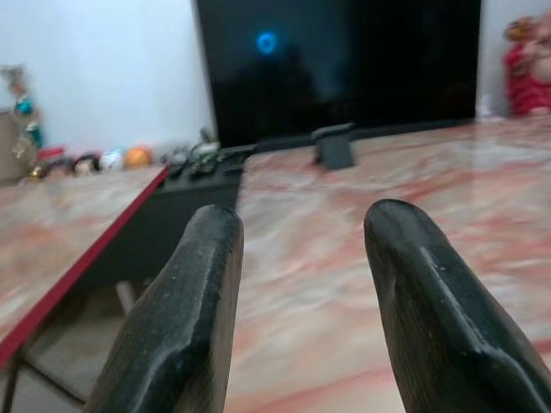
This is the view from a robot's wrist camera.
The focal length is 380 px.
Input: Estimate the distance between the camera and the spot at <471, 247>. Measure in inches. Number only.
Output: 14.3
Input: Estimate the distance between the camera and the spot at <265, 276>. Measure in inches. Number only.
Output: 14.3
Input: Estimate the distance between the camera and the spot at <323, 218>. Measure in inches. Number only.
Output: 19.1
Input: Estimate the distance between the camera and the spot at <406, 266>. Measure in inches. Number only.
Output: 2.9
